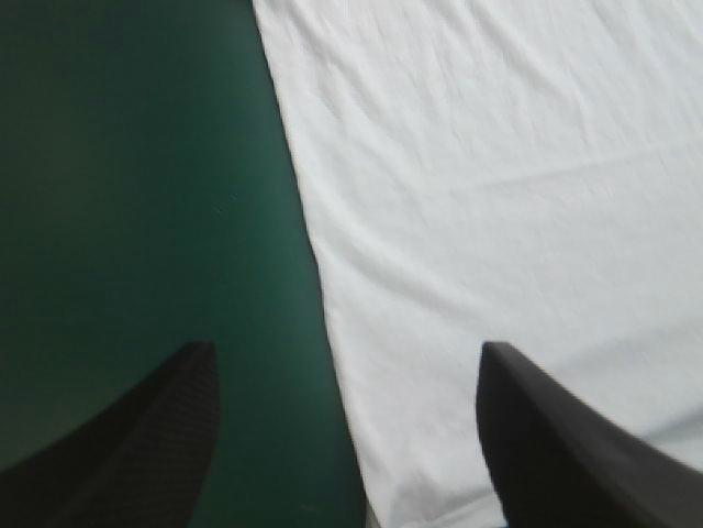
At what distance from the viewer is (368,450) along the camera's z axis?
11.97 inches

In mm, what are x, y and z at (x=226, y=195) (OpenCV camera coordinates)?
(-78, -27, 353)

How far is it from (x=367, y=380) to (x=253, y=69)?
0.734 feet

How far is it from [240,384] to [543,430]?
257mm

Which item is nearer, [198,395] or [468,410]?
[198,395]

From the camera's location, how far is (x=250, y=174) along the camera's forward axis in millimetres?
357

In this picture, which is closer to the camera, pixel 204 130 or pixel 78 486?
pixel 78 486

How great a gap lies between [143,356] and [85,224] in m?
0.094

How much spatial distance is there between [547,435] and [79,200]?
34.1cm

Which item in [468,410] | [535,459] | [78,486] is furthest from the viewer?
[468,410]

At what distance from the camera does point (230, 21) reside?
1.288ft

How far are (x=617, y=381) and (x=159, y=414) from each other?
29.8cm

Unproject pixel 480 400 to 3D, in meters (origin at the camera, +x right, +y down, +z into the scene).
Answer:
(0.029, 0.035, 0.117)

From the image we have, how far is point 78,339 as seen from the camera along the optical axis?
32.7cm

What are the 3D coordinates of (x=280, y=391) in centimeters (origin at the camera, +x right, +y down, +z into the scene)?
(-3.9, 9.0, 31.7)

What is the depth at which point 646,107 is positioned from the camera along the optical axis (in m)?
0.367

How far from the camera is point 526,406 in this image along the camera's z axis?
3.61 inches

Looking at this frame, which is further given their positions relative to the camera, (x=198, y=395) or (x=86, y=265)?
(x=86, y=265)

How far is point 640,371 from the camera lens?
0.315 m

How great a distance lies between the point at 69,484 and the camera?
6.7 cm

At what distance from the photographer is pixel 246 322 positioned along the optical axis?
1.079ft

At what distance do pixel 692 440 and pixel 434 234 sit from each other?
182 mm

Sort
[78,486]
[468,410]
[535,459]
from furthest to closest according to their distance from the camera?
1. [468,410]
2. [535,459]
3. [78,486]
